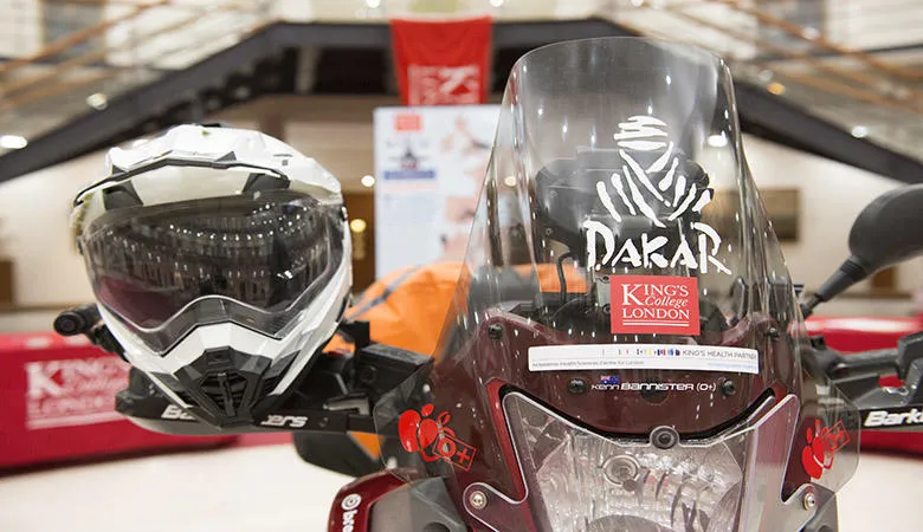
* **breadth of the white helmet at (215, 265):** 10.7 inches
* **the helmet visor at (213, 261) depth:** 42.1 inches
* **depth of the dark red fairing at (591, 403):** 32.8 inches
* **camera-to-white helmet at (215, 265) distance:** 42.1 inches
